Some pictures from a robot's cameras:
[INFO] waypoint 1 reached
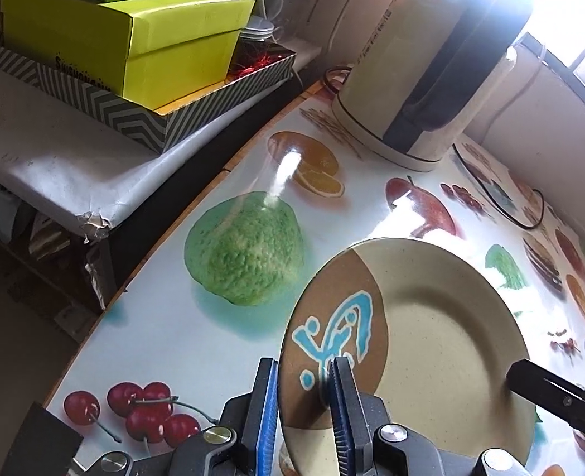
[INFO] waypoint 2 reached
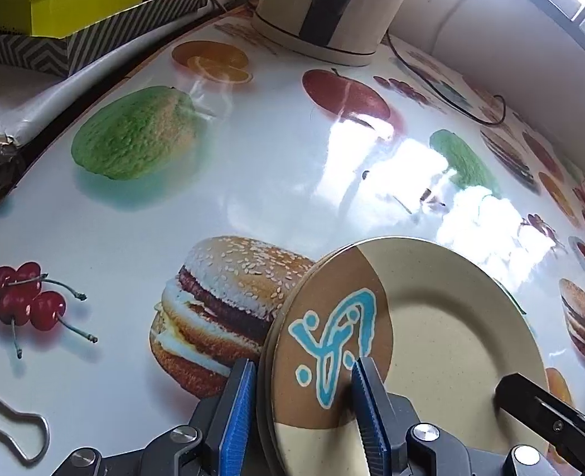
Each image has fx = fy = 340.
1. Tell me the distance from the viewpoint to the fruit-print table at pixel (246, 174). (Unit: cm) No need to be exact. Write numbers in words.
nineteen centimetres
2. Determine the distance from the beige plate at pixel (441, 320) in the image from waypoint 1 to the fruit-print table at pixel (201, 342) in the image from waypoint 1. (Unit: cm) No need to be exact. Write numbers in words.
twelve centimetres
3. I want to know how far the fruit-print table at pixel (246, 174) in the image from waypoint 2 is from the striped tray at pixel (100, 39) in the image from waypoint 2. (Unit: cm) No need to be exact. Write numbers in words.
nineteen centimetres
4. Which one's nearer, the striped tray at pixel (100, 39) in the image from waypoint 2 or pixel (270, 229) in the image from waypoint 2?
pixel (270, 229) in the image from waypoint 2
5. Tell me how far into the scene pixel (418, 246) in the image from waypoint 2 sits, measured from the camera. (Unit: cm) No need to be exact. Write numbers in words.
fifteen centimetres
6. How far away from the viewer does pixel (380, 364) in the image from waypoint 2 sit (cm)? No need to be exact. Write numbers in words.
thirteen centimetres
